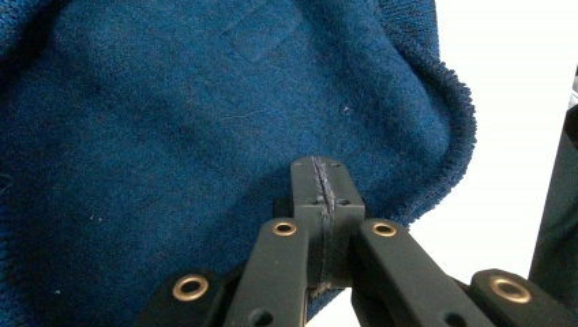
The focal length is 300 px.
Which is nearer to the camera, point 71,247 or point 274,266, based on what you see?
point 274,266

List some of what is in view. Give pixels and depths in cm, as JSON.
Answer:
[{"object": "garment", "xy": [169, 136], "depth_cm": 11.2}]

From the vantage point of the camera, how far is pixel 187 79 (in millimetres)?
111

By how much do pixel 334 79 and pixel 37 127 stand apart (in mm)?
117

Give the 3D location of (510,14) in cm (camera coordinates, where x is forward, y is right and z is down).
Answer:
(17.7, 13.5, -9.0)

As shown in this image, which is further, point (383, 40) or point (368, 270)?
point (383, 40)

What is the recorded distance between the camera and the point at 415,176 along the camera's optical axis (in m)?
0.119

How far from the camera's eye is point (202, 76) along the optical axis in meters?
0.114

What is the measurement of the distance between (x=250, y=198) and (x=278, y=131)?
29 mm

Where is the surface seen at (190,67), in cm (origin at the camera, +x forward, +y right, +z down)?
(11.3, -3.7, -3.7)

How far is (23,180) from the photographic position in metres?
0.100

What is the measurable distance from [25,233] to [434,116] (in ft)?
0.517

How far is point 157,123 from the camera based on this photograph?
0.110m

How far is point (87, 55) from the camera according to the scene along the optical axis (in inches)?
3.97

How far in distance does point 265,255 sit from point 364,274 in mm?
27

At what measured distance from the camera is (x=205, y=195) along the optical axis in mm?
113

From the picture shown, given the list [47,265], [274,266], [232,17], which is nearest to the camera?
[274,266]

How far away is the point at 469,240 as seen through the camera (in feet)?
0.472
